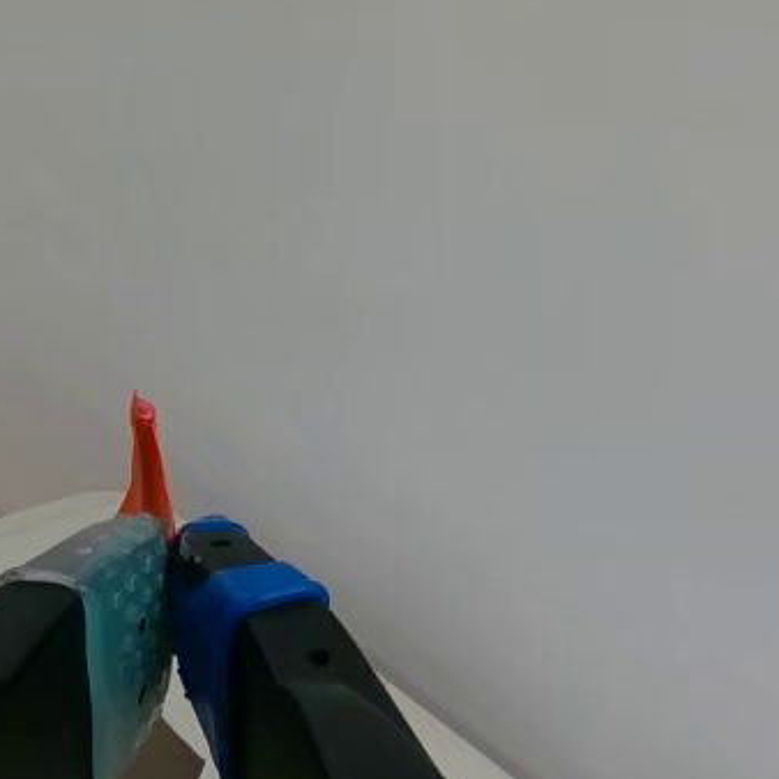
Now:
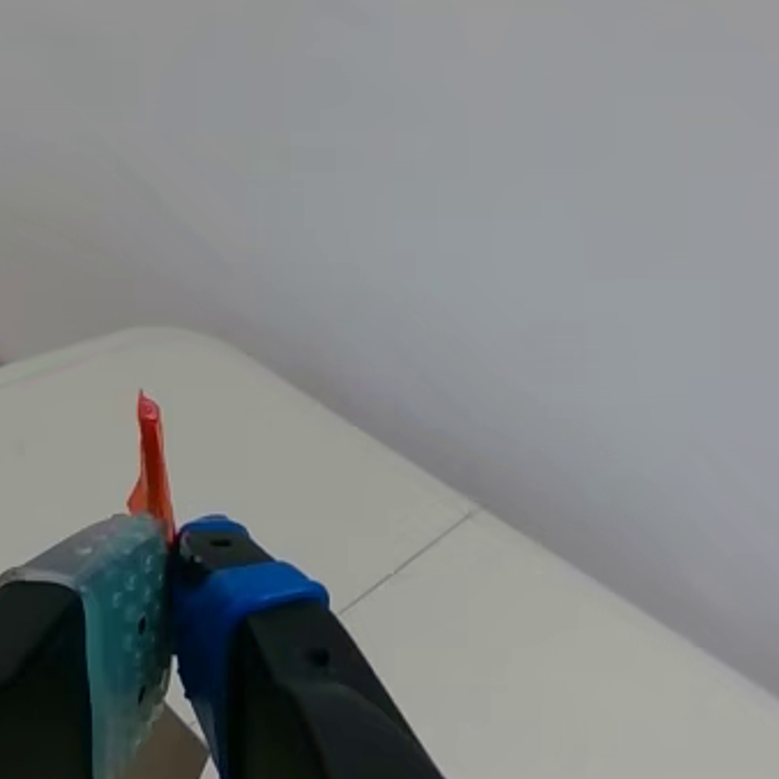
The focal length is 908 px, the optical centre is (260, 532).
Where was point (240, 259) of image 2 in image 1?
[192, 427]
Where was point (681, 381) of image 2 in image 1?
[575, 575]
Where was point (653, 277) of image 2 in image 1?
[549, 482]
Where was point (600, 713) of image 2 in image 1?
out of view
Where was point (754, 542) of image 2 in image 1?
[643, 726]
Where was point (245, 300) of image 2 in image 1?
[195, 464]
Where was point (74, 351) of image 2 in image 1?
[27, 515]
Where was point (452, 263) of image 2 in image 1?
[377, 452]
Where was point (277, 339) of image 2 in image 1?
[223, 502]
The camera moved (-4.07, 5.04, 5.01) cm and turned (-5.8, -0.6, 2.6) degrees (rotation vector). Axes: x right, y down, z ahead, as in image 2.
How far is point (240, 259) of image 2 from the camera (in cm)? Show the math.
Match in image 1: (192, 427)
Lens distortion: small
Corrected for the turn = (192, 427) rotated by (5.8, 0.6, -2.6) degrees = (194, 336)
Shift in y = 336 - 259 = 77 px
Pixels from centre = 336 - 532 = -196 px
Depth = (focal length · move down - pixels from centre · move ahead) / shift = (908 · 5.04 - (-196) · 5.01) / 77 = (4576.32 - (-981.96)) / 77 = 5558.28 / 77 = 72.2 cm
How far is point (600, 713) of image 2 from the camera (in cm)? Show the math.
Match in image 1: out of view, so can't triangulate
Estimated depth ≈ 46.9 cm
